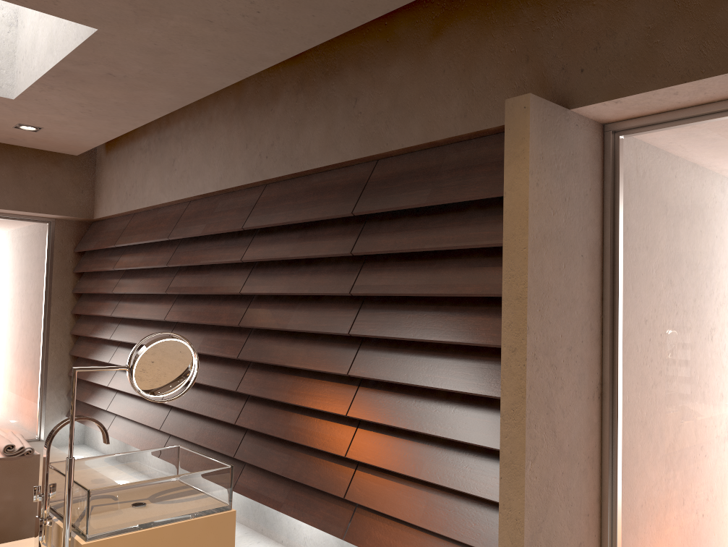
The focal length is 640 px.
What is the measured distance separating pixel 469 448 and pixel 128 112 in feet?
10.2

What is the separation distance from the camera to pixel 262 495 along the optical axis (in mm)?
3493

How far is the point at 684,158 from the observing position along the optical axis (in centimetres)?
226

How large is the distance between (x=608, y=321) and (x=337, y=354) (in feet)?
4.22

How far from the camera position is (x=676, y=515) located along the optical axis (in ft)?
7.28

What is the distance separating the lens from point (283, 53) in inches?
123

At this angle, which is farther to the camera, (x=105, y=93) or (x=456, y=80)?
(x=105, y=93)

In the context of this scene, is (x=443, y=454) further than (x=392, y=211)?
No

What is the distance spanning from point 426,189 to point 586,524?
1.44 meters

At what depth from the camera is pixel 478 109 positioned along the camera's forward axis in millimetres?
2605

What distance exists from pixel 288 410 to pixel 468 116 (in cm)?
181

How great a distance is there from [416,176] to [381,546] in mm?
1631

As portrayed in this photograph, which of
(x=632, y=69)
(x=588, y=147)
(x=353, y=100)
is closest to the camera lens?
(x=632, y=69)

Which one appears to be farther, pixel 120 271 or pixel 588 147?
pixel 120 271

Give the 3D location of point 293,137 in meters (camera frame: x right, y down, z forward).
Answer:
(-0.39, -0.75, 3.56)

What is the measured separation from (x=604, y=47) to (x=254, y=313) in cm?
231

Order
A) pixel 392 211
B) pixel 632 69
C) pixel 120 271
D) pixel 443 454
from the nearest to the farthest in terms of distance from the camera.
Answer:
pixel 632 69 → pixel 443 454 → pixel 392 211 → pixel 120 271

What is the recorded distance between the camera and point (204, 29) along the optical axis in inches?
113

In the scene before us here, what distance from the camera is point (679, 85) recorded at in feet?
6.62

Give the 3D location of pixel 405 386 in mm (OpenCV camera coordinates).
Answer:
(186, 501, 2839)

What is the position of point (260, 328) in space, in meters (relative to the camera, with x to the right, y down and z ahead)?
(-0.60, 0.32, 3.74)

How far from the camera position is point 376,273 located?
9.73 feet

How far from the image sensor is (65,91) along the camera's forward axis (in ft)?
12.5
